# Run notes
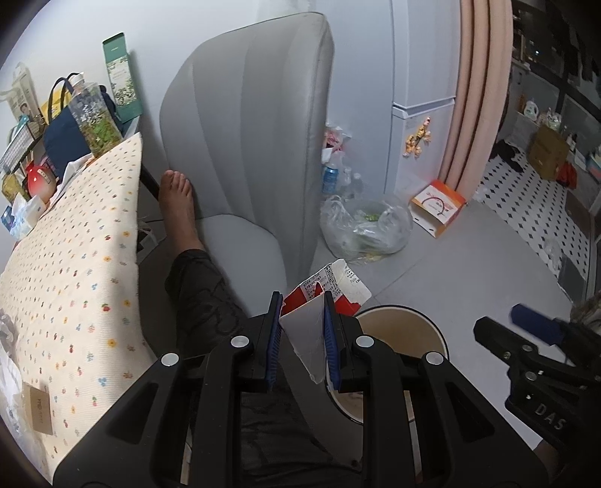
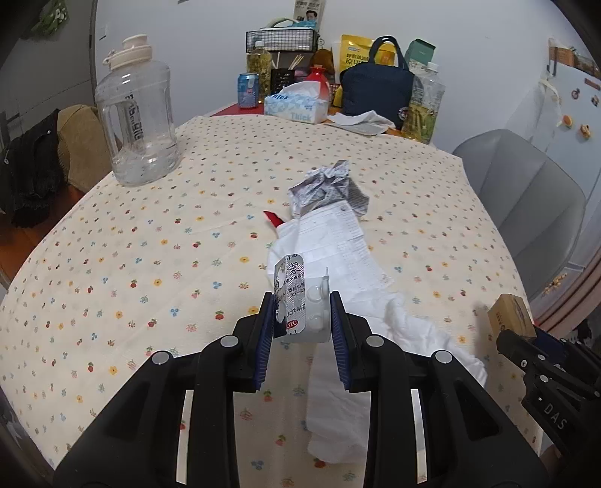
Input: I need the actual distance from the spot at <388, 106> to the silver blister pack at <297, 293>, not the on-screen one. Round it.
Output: ~64 centimeters.
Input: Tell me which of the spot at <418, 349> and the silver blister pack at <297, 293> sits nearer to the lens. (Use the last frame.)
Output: The silver blister pack at <297, 293>.
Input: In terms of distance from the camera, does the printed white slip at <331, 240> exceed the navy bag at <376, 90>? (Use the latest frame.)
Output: No.
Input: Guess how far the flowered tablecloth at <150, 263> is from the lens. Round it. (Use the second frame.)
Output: ~18 centimeters.
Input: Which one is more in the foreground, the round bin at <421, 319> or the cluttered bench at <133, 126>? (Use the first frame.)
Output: The round bin.
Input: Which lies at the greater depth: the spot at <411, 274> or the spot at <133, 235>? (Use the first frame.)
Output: The spot at <411, 274>.
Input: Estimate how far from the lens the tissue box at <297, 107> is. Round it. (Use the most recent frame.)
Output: ~47 centimeters.
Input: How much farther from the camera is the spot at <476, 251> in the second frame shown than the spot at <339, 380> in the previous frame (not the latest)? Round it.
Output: 16 centimeters.
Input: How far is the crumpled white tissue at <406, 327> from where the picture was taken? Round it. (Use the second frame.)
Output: ~13 centimeters.
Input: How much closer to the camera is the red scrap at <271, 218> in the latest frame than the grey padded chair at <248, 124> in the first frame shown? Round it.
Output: 18 centimeters.
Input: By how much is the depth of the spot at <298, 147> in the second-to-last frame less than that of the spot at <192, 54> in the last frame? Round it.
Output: 49 centimeters.
